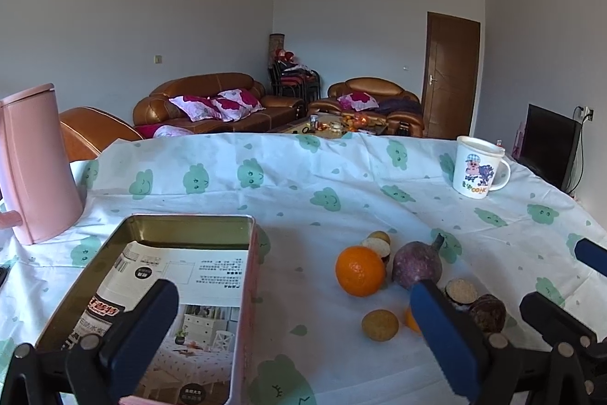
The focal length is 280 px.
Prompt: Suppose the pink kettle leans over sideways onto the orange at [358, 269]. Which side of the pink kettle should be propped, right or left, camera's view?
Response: right

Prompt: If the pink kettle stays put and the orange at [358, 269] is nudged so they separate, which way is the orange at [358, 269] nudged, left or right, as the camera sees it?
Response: right

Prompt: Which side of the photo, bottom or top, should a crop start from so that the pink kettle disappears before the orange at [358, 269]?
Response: top

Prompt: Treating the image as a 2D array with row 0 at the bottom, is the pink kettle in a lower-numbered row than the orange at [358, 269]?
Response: no

